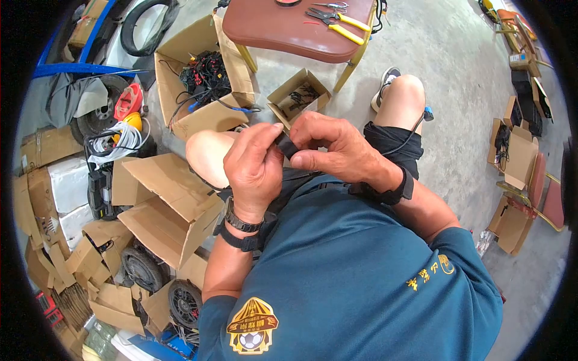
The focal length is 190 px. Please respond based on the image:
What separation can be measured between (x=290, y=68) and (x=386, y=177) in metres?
0.751

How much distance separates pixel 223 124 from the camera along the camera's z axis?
0.632 metres

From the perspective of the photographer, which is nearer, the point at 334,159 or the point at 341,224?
the point at 334,159

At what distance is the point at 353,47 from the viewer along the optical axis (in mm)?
336

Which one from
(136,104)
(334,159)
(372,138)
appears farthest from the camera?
(136,104)

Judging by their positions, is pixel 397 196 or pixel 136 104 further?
pixel 136 104

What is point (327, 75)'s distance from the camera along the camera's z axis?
738 millimetres

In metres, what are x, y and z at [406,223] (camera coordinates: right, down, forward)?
(0.191, 0.067, 0.265)

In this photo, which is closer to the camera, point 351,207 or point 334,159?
point 334,159

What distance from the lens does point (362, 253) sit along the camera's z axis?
0.634 ft

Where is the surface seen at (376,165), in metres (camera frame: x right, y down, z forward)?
(0.111, -0.025, 0.229)

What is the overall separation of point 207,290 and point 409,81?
642 millimetres

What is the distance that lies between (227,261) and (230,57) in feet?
2.077

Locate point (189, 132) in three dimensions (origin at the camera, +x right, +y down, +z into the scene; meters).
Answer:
(-0.405, -0.198, 0.615)

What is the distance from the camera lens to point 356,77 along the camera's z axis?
2.437ft

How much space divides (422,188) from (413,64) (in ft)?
2.914

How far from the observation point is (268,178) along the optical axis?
0.230m

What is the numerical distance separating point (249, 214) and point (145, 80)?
122.2 cm

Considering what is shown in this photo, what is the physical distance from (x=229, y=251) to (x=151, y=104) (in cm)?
115.3

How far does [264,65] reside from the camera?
74.7 cm

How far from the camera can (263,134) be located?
209 millimetres

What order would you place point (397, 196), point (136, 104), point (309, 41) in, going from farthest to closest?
1. point (136, 104)
2. point (309, 41)
3. point (397, 196)

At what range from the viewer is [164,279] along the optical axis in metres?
0.951
